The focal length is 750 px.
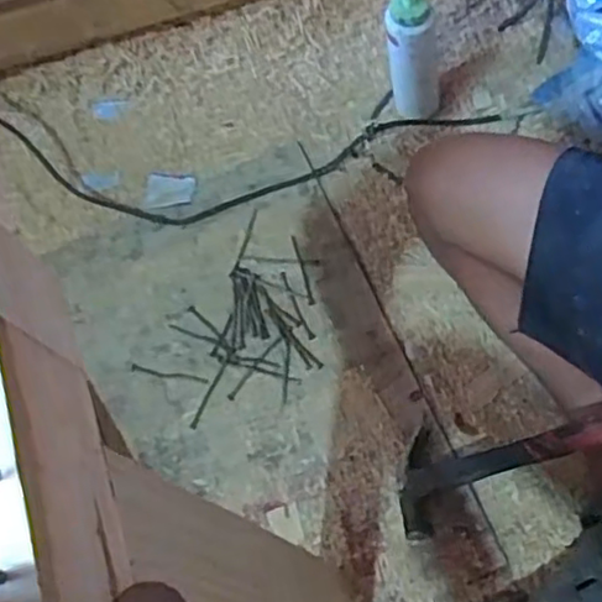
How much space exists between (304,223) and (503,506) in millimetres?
382

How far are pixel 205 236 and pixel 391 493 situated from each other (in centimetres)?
36.6

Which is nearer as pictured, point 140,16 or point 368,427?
point 368,427

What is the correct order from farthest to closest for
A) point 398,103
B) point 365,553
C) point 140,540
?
point 398,103 > point 365,553 > point 140,540

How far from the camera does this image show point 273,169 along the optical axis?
0.901 m

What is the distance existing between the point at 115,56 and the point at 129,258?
0.850ft

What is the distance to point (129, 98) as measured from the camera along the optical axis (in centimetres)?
98.8

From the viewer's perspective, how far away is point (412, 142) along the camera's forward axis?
902 millimetres

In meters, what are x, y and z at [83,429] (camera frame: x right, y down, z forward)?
(-0.087, 0.053, 0.323)

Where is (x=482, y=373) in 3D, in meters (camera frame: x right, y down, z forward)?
(0.189, 0.076, 0.753)

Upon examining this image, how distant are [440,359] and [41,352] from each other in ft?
1.692

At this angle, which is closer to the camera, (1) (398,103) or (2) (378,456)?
(2) (378,456)

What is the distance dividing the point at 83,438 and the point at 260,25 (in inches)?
29.59

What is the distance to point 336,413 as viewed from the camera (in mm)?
766

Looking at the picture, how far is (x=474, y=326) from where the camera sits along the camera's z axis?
30.67 inches

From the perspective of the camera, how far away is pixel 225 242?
0.878 metres

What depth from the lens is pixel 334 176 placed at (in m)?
0.886

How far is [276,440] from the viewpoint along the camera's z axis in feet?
2.525

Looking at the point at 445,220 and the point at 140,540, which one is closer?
the point at 140,540

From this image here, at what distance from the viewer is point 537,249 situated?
634 millimetres

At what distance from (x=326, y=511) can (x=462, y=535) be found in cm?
13.4

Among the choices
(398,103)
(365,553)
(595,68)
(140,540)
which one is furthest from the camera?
(398,103)

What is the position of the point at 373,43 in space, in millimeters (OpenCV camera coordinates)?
(97, -325, 968)
